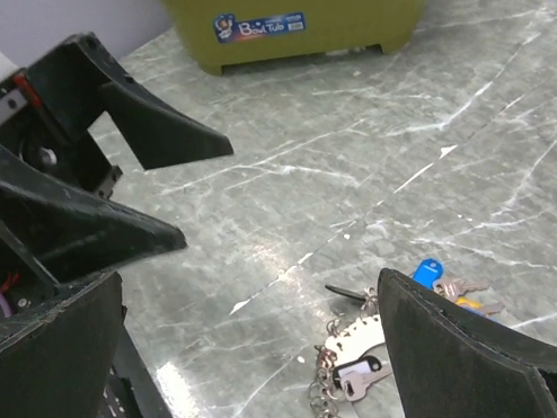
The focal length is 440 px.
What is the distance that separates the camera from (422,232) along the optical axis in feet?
1.564

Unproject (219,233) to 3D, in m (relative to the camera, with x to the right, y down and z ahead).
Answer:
(-0.070, 0.030, 0.523)

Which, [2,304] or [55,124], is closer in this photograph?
[55,124]

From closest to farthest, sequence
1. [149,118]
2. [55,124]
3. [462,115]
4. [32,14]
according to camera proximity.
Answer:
1. [55,124]
2. [149,118]
3. [462,115]
4. [32,14]

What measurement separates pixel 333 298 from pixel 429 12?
464mm

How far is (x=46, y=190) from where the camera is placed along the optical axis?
217mm

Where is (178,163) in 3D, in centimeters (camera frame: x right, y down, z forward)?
(-7.2, -3.2, 31.8)

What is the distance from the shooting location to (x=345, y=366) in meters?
0.407

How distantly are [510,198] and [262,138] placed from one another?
304mm

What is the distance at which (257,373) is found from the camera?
1.399ft

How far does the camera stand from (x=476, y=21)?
0.637m

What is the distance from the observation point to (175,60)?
721mm

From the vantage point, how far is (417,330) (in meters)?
0.111

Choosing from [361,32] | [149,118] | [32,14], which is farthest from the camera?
[32,14]

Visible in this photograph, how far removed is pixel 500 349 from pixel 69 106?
27.8 centimetres

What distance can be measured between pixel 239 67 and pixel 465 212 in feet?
1.296

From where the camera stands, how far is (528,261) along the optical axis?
43.9 cm

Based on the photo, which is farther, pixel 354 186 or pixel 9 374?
pixel 354 186

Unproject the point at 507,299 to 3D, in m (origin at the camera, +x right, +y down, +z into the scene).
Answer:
(0.218, 0.086, 0.423)

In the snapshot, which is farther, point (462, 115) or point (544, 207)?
point (462, 115)

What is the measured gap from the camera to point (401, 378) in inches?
4.89

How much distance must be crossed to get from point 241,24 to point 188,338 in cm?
40.2

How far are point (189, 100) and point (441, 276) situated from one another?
1.411 feet
